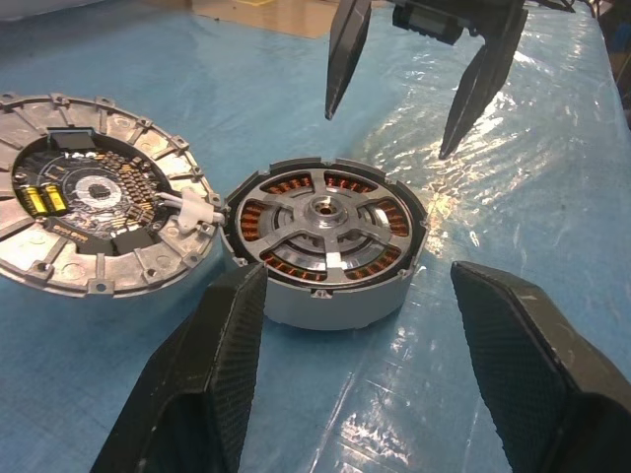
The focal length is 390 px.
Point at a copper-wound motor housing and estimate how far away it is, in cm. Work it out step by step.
Location: (336, 231)
Edges: (221, 229), (418, 257)
Apparent size = √((418 - 221)² + (257 - 229)²) = 199 px
Actual size ≈ 8.7 cm
Depth = focal length × actual size / apparent size = 390 × 8.7 / 199 = 17.1 cm
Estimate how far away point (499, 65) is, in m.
0.173
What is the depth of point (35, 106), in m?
0.147
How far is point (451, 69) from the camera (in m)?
0.432
